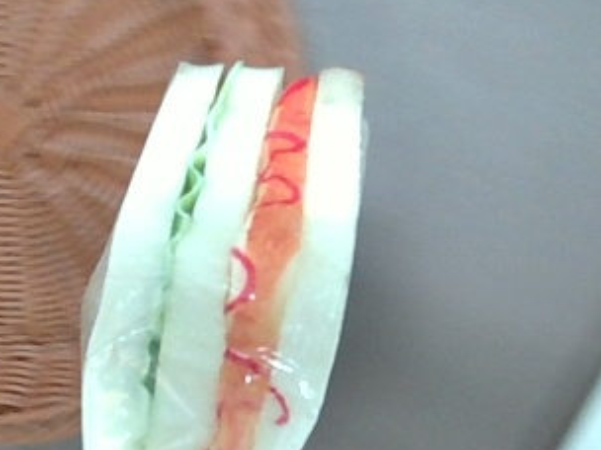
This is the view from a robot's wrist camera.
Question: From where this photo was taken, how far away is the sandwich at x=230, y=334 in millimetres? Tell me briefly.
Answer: Roughly 151 millimetres from the viewpoint.

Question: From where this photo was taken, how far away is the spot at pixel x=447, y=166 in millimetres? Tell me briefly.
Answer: Roughly 375 millimetres from the viewpoint.

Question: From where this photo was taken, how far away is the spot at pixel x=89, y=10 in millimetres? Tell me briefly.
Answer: Roughly 358 millimetres from the viewpoint.

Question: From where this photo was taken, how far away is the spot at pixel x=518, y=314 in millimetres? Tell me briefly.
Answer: Roughly 381 millimetres from the viewpoint.

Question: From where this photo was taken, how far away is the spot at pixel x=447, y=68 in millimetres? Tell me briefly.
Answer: Roughly 370 millimetres from the viewpoint.

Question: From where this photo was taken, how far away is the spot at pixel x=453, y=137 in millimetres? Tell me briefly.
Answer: Roughly 373 millimetres from the viewpoint.

